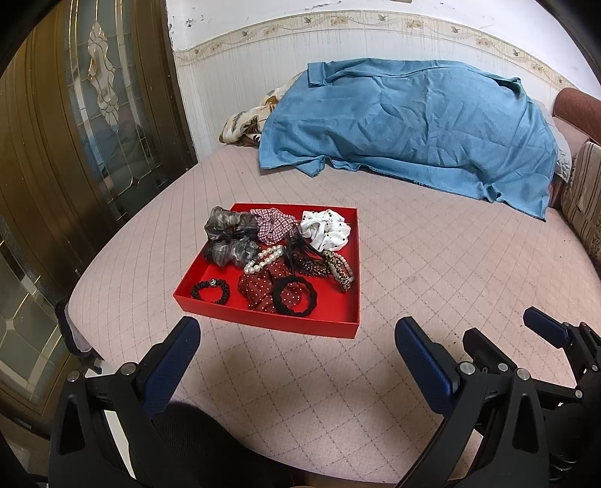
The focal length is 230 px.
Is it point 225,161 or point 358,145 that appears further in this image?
point 225,161

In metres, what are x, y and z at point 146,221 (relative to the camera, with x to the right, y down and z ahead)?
(-0.399, -0.081, 0.512)

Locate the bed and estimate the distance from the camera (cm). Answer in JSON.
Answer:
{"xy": [432, 263], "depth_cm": 33.7}

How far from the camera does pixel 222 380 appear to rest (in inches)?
8.91

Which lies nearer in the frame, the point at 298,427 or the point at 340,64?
the point at 298,427

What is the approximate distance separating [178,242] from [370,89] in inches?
27.87

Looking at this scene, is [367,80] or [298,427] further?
[367,80]

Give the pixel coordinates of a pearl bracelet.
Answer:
[263, 261]

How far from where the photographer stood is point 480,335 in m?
0.110

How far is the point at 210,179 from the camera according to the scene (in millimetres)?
634

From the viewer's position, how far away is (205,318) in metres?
0.285

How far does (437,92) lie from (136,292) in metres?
0.883

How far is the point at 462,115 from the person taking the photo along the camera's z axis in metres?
0.424

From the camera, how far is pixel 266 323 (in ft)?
0.869

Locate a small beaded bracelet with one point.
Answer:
(210, 291)

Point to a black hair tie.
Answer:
[295,297]

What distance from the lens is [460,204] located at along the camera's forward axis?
45.8 cm

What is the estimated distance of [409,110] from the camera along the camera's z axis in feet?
1.614

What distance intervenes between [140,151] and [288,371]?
42.52 inches

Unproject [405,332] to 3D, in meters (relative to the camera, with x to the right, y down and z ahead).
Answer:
(0.051, 0.038, 0.097)

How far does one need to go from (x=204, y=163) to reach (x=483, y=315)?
86.8 centimetres

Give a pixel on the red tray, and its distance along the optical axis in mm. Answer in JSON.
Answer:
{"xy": [340, 326], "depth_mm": 242}
